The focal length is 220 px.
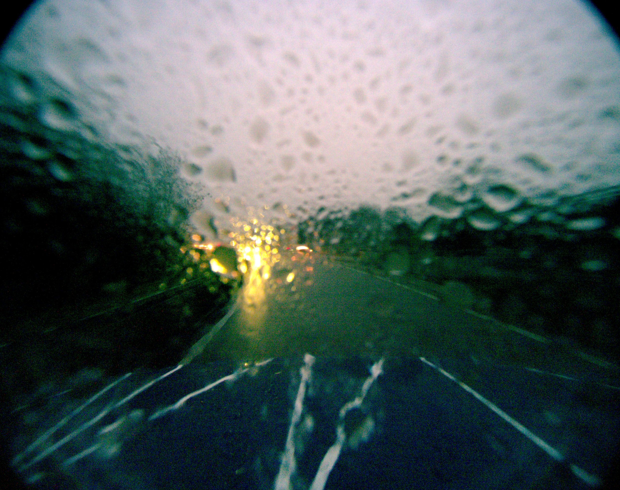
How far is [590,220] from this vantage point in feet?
93.7

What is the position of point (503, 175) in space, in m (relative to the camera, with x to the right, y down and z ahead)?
(30.25, -11.27, 34.30)

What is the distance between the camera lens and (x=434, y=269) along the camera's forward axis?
8116mm

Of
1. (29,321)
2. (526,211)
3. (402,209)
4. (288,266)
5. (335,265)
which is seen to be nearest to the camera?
(29,321)

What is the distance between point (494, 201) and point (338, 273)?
38.3 m

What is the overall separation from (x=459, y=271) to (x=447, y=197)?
4396cm

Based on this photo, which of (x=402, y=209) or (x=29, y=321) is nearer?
(x=29, y=321)

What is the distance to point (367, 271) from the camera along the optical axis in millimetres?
10044

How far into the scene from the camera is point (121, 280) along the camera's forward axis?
1108cm

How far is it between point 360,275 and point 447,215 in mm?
36615

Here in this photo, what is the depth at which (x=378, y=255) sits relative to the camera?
11.9m

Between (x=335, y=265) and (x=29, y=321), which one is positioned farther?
(x=335, y=265)

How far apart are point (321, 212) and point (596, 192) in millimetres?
60836

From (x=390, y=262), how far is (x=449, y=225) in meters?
32.9

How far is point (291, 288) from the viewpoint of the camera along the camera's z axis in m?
8.25

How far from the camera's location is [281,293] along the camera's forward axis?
7665 millimetres

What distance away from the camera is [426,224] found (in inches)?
1591

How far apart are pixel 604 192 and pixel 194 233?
157 feet

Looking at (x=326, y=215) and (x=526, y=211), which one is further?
(x=326, y=215)

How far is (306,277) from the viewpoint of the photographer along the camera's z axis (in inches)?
424

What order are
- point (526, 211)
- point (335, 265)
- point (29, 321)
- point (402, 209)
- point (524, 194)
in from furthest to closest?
point (524, 194) > point (402, 209) > point (526, 211) > point (335, 265) > point (29, 321)

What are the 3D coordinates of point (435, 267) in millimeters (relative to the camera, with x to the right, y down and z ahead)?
(4618, 753, 8104)

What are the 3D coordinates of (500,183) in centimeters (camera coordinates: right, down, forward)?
(2900, -982, 3328)
